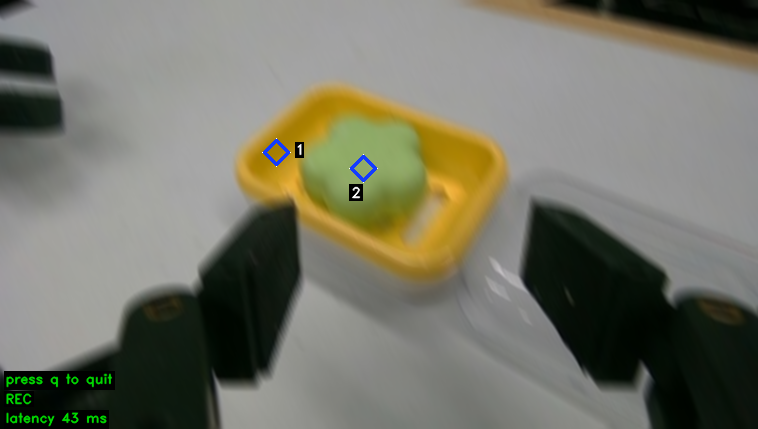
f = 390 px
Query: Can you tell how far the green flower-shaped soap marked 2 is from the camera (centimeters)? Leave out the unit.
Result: 18.6
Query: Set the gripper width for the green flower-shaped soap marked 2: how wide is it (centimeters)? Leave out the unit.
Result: 6.2
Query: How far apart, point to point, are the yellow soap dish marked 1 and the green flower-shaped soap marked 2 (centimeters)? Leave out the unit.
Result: 6.7
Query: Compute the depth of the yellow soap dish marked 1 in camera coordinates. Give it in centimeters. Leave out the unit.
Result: 22.6
